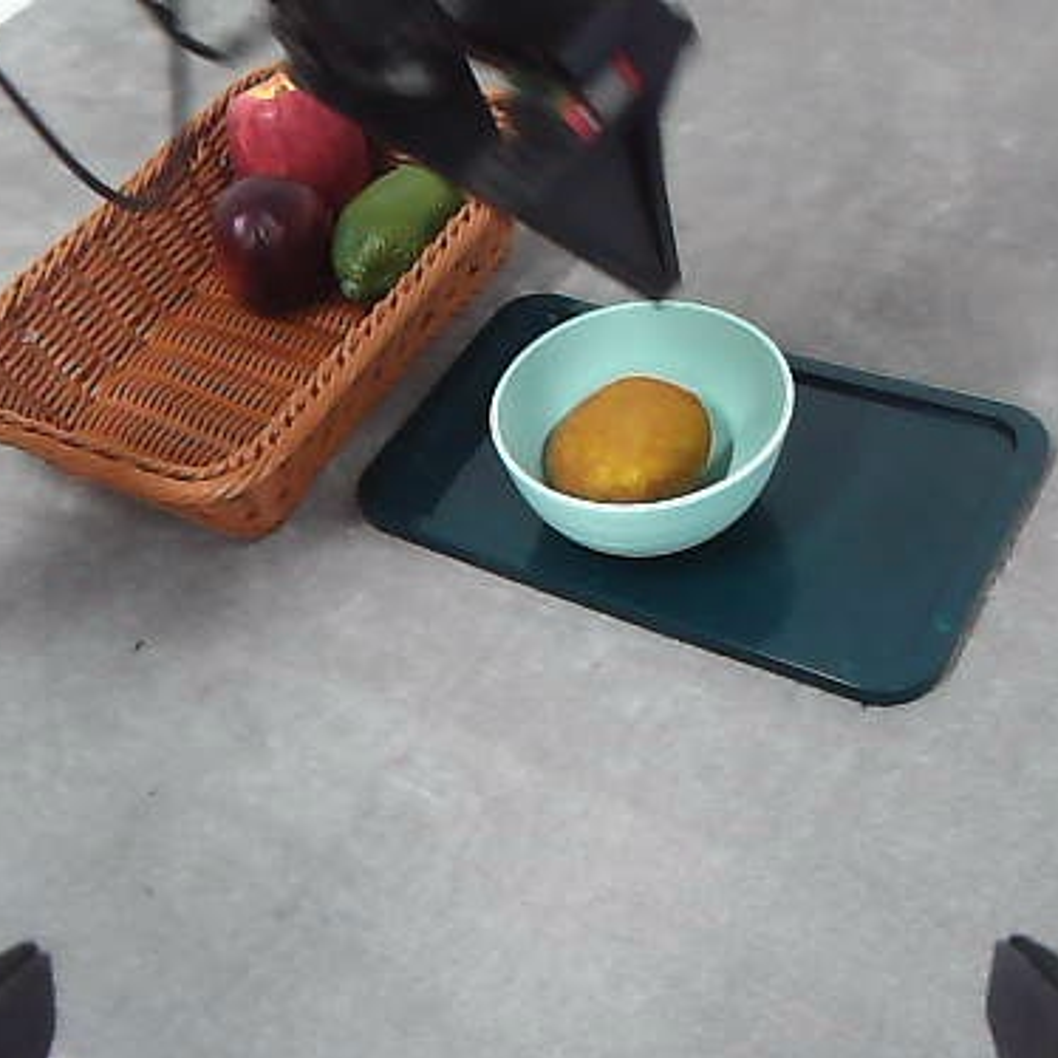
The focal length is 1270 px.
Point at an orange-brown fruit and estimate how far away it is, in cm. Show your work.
Position in the image: (629, 439)
Opposite edges: (547, 439), (711, 439)
Size in pixels = 711 − 547 = 164 px
Physical size ≈ 6.7 cm
Distance = focal length × physical size / size in pixels = 1270 × 6.7 / 164 = 51.9 cm
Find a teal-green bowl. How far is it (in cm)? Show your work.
Position in the image: (683, 340)
Opposite edges: (490, 429), (787, 429)
Size in pixels = 787 − 490 = 297 px
Physical size ≈ 11.7 cm
Distance = focal length × physical size / size in pixels = 1270 × 11.7 / 297 = 50.0 cm
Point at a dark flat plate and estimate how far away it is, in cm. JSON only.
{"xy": [895, 538], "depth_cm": 51.6}
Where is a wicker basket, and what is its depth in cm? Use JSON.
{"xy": [159, 369], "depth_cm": 64.2}
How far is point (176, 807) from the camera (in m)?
0.49
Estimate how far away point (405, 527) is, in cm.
56.1
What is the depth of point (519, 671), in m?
0.51
